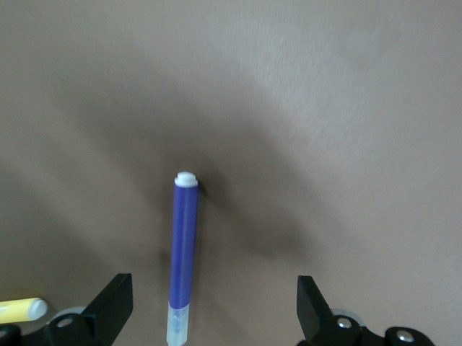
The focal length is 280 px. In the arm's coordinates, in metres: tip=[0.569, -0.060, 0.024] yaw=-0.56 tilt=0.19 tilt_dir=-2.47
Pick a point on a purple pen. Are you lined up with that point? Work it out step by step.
Purple pen: at (183, 252)
Spot straight below the gripper: (221, 251)
Offset right in the picture ≈ -0.025 m
Offset up in the picture ≈ 0.004 m
Picture right, in the arm's axes = (cos(yaw), sin(yaw)) = (cos(-0.56), sin(-0.56)) = (0.847, -0.531)
Picture up, in the arm's axes = (-sin(yaw), cos(yaw)) = (0.531, 0.847)
Move = offset right * picture right + offset up * picture up = -0.025 * (0.847, -0.531) + 0.004 * (0.531, 0.847) = (-0.019, 0.017) m
New position = tip + move = (0.569, -0.060) + (-0.019, 0.017) = (0.550, -0.043) m
Distance to move = sqrt((-0.019)^2 + 0.017^2) = 0.025 m
Lined up (within 0.02 m)? 0.025 >= 0.02, so no
